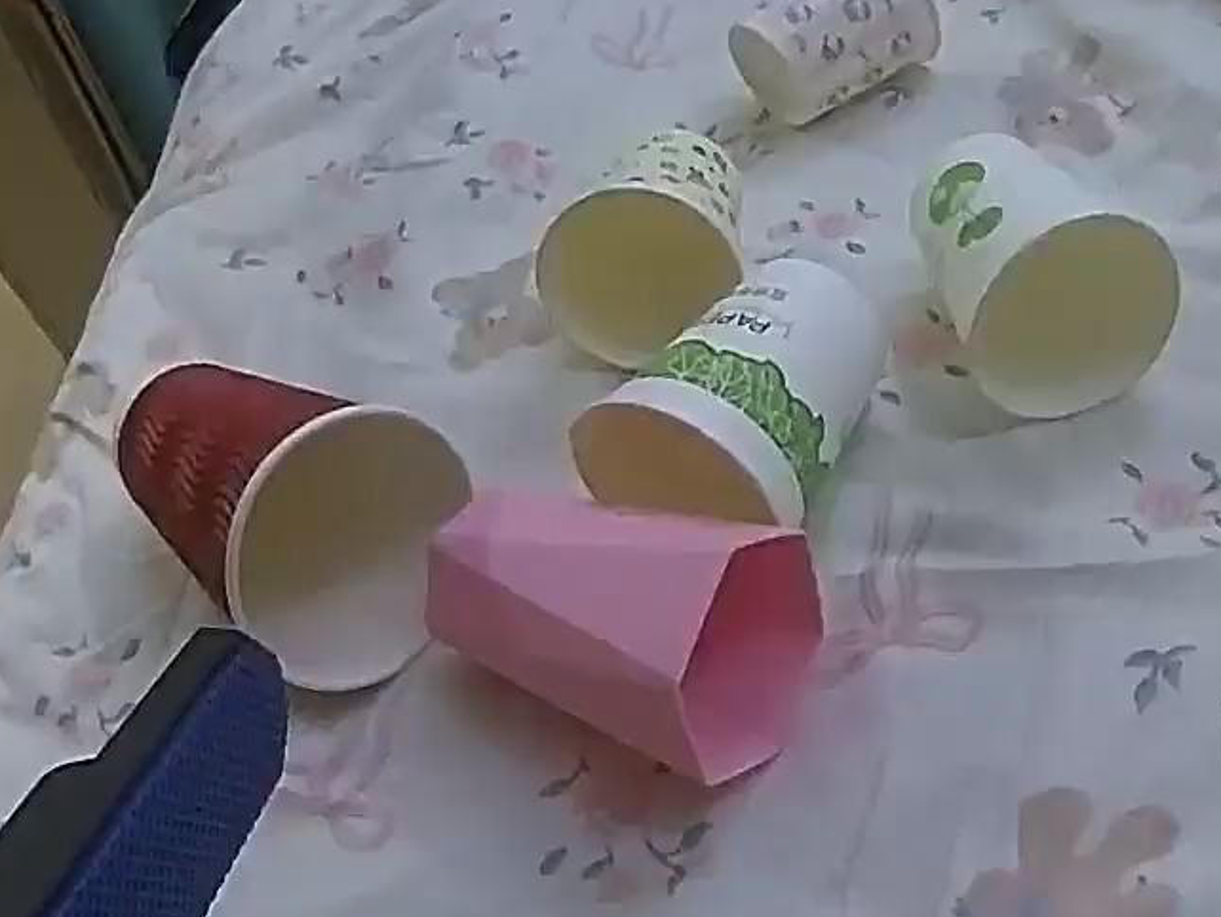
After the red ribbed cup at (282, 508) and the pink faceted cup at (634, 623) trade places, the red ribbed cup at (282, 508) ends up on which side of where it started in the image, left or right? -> Right
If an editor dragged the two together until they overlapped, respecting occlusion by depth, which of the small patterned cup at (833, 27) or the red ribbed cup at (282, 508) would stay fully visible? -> The red ribbed cup
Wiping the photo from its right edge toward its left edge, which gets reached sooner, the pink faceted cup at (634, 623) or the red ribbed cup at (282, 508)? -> The pink faceted cup
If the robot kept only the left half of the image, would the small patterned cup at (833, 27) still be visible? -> No
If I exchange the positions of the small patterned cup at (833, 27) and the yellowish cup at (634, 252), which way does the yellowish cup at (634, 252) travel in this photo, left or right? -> Right
